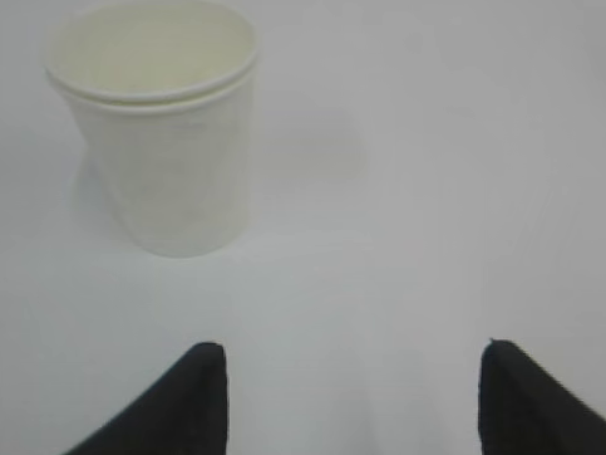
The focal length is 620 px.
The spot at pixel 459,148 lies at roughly 0.308 m from the camera.
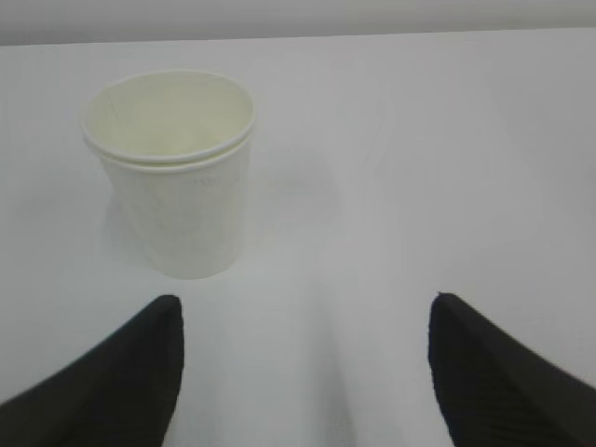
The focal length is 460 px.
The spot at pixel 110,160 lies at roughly 0.181 m from the camera.
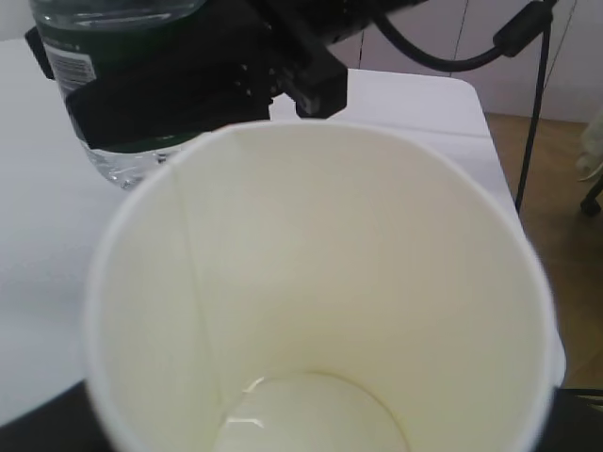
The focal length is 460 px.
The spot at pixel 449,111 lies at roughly 0.462 m from the camera.
